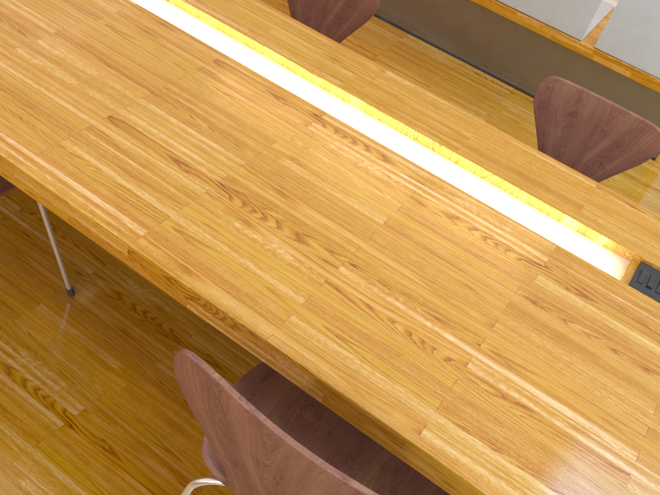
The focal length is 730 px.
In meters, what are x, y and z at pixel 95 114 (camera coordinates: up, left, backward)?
(0.23, 0.41, -1.26)

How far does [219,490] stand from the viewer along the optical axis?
4.82ft

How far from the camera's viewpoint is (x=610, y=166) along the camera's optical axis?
2237 millimetres

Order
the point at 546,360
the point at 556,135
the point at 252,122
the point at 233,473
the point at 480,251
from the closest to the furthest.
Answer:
the point at 233,473 < the point at 546,360 < the point at 480,251 < the point at 252,122 < the point at 556,135

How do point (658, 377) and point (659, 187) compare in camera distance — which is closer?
point (658, 377)

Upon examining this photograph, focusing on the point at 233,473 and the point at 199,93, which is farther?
the point at 199,93

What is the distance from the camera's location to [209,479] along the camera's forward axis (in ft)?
3.59

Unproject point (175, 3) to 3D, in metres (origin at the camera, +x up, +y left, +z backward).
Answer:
(0.54, 0.34, -1.61)

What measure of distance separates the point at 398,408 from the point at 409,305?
19 centimetres

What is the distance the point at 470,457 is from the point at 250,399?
0.39 meters

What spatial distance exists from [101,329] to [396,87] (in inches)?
33.9

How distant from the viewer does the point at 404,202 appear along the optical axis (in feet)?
4.20

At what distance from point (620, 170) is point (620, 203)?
88 cm

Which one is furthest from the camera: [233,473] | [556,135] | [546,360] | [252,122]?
[556,135]

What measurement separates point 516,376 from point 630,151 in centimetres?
137

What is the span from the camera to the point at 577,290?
1219mm

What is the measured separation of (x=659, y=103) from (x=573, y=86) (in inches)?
48.9

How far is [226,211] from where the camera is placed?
1.16m

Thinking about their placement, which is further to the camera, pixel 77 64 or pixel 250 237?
pixel 77 64

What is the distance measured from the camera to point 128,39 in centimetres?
144

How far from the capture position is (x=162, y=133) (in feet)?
4.15

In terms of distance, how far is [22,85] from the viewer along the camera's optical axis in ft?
4.17

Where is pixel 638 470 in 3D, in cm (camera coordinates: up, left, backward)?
(-30, -41, -99)
